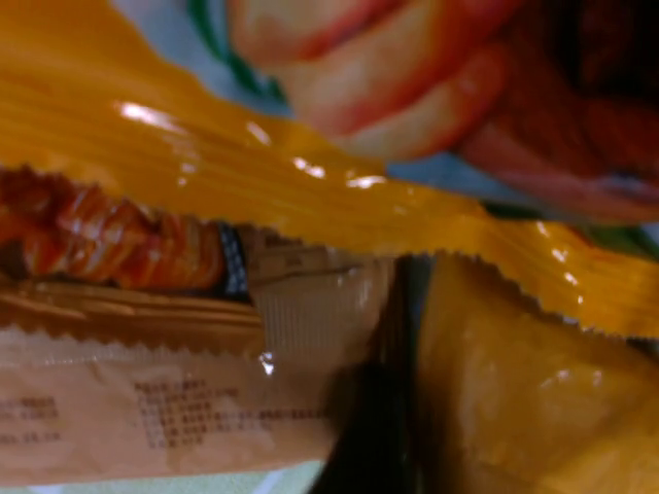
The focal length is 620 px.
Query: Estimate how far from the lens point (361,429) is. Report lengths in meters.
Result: Around 0.088 m.
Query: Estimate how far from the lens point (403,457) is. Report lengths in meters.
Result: Around 0.081 m.
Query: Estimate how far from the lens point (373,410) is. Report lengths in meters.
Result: Around 0.092 m.
